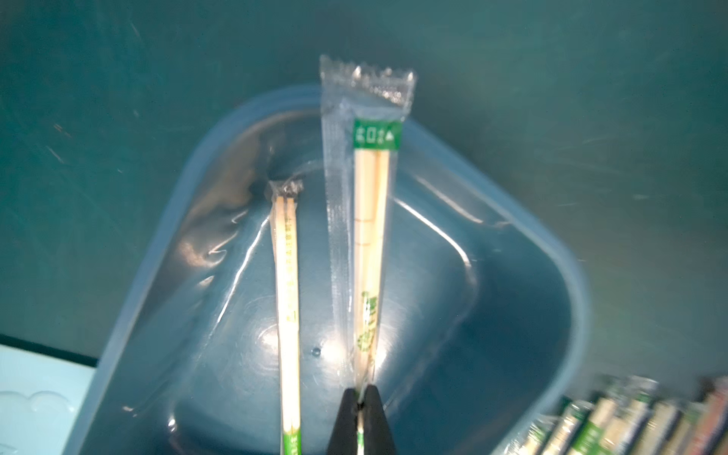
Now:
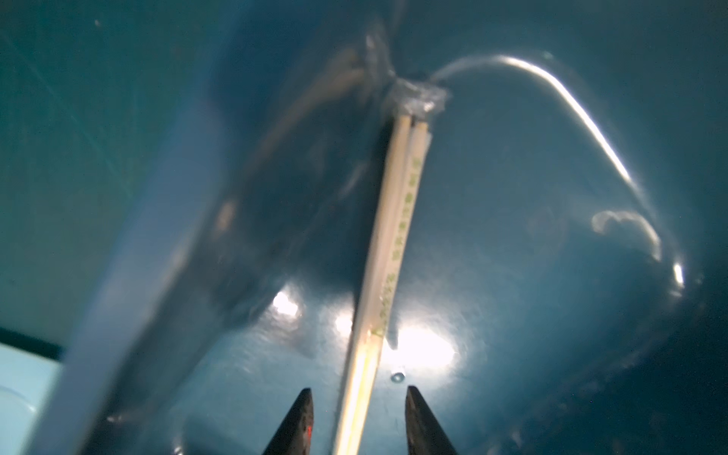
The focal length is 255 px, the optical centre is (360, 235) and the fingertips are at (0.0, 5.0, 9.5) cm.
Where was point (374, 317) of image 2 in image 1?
[286, 308]
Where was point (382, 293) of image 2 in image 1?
[287, 293]
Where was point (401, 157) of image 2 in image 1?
[280, 217]
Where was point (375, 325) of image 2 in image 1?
[288, 313]
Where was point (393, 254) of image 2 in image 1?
[287, 269]
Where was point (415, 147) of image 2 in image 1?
[287, 211]
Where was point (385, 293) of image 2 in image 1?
[289, 293]
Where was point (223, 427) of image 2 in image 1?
[203, 407]
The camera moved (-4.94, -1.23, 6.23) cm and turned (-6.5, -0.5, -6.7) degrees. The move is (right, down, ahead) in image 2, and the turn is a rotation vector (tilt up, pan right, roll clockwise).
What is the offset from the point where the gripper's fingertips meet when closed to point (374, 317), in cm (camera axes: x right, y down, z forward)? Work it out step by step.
Match in image 1: (286, 308)
Lens distortion: small
Corrected for the turn = (286, 308) rotated by (6.5, 0.5, 6.7) degrees = (284, 269)
Parallax in x = 284 − 374 = -90 px
Pixels from centre = 284 − 360 = -76 px
Depth = (focal length × move right − pixels from centre × move ahead) / parallax = (255 × (-4.94) − (-76) × 6.23) / (-90) = (-1259.7 − (-473.48)) / (-90) = -786.22 / (-90) = 8.7 cm
Right of the camera ≈ 0.5 cm
Down from the camera ≈ 2.6 cm
From the fingertips = (right, down, depth) − fingertips = (0.5, 2.6, 8.7) − (0.0, 5.0, 9.5) = (0.5, -2.4, -0.8) cm
If I closed now, would that point be between the fingertips? no
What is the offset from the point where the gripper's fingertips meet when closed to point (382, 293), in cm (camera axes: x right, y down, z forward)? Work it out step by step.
Match in image 1: (287, 293)
Lens distortion: small
Corrected for the turn = (287, 293) rotated by (6.5, 0.5, 6.7) degrees = (286, 255)
Parallax in x = 286 − 382 = -96 px
Pixels from centre = 286 − 360 = -74 px
Depth = (focal length × move right − pixels from centre × move ahead) / parallax = (255 × (-4.94) − (-74) × 6.23) / (-96) = (-1259.7 − (-461.02)) / (-96) = -798.68 / (-96) = 8.3 cm
Right of the camera = (x − centre x) × depth / focal length = (382 − 360) × 8.3 / 255 = 0.7 cm
Down from the camera = (y − centre y) × depth / focal length = (293 − 235) × 8.3 / 255 = 1.9 cm
From the fingertips = (right, down, depth) − fingertips = (0.7, 1.9, 8.3) − (0.0, 5.0, 9.5) = (0.7, -3.1, -1.2) cm
If I closed now, would that point be between the fingertips? no
